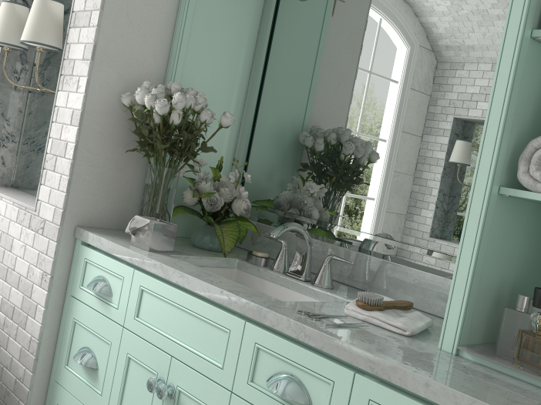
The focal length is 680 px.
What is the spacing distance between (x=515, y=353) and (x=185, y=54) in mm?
2567

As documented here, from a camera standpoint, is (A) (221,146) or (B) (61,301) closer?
(B) (61,301)

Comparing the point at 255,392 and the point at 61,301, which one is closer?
the point at 255,392

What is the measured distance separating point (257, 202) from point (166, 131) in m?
0.63

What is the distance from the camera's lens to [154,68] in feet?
9.32

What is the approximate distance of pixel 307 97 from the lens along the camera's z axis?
288cm

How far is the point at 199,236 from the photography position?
110 inches

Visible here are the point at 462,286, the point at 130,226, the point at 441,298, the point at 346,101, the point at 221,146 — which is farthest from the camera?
the point at 221,146

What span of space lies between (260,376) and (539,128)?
3.39 feet

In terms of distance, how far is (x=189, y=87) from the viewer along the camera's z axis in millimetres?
2670

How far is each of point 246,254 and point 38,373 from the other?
97 cm

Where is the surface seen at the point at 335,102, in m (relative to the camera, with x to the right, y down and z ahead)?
(0.26, -0.41, 2.77)

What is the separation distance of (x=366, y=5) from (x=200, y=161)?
92 cm

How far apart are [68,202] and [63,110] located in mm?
389

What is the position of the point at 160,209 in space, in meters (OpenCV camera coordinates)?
(-0.43, 0.03, 2.64)

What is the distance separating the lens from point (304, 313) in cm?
192

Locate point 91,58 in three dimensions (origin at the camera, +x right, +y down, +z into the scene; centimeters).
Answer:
(-70, -57, 263)

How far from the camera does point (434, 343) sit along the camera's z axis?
1.92m

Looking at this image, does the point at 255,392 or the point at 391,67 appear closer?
the point at 255,392

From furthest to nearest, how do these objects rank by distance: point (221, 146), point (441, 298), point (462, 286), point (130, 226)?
point (221, 146) > point (130, 226) > point (441, 298) > point (462, 286)

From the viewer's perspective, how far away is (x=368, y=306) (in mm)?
2039

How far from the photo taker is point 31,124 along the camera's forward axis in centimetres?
337

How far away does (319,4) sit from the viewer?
2.89 meters
